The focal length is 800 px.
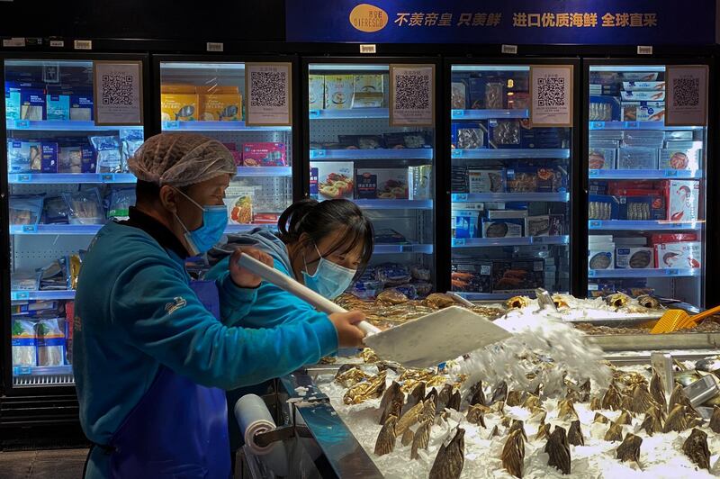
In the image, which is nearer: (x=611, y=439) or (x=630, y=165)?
(x=611, y=439)

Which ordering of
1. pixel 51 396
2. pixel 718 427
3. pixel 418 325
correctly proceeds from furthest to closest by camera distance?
pixel 51 396 > pixel 718 427 > pixel 418 325

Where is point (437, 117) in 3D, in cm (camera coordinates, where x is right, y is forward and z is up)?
(48, 490, 75)

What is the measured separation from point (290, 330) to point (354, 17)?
12.1 feet

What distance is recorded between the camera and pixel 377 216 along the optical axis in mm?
5305

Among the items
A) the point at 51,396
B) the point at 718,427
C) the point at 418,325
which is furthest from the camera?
the point at 51,396

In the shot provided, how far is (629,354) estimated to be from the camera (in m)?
2.60

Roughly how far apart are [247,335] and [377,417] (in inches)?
19.8

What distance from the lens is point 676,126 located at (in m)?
5.18

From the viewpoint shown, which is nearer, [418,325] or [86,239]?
[418,325]

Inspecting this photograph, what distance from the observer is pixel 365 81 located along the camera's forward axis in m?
5.08

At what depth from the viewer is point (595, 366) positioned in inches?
81.4

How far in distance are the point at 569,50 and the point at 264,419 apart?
154 inches

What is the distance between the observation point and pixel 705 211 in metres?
5.13

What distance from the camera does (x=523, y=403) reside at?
1966mm

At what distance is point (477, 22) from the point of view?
4.98 m

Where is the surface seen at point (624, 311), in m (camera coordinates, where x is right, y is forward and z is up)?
(1.15, 3.48, -0.32)

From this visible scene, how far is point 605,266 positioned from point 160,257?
4330 mm

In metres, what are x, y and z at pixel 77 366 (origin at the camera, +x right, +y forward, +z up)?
(-0.60, 1.69, -0.27)

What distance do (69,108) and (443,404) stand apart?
369 cm

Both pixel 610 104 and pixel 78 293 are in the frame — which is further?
pixel 610 104

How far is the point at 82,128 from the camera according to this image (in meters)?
4.74

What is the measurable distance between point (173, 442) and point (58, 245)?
12.3 ft
